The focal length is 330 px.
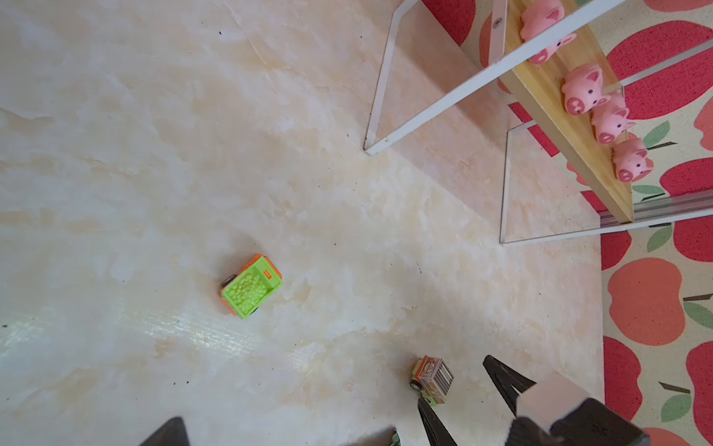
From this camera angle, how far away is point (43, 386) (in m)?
0.181

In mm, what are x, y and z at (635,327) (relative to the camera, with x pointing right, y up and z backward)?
(623, -220, -738)

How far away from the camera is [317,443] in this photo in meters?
0.274

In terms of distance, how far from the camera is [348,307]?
32.1 centimetres

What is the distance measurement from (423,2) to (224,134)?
1.293 feet

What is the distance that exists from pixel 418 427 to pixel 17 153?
395mm

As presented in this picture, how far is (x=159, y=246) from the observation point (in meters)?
0.231

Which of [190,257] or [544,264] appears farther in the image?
[544,264]

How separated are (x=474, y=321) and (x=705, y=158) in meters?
0.614

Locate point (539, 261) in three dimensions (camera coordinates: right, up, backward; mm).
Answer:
(328, -66, -596)

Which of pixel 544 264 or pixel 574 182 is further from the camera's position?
pixel 574 182

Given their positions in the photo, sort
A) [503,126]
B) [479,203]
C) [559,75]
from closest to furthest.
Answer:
[559,75]
[479,203]
[503,126]

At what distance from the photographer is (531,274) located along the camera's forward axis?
565 mm

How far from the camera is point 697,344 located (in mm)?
655

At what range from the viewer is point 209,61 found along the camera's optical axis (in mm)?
281

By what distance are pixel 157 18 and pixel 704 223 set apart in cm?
102.7

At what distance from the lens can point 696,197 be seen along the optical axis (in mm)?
735

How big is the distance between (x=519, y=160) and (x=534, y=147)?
3.17 inches

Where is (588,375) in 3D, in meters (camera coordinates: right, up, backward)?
(0.457, -0.282, -0.645)

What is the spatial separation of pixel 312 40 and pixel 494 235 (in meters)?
0.363

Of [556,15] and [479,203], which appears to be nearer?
[556,15]

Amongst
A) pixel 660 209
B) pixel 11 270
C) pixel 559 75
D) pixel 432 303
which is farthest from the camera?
pixel 660 209

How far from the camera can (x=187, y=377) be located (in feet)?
0.739
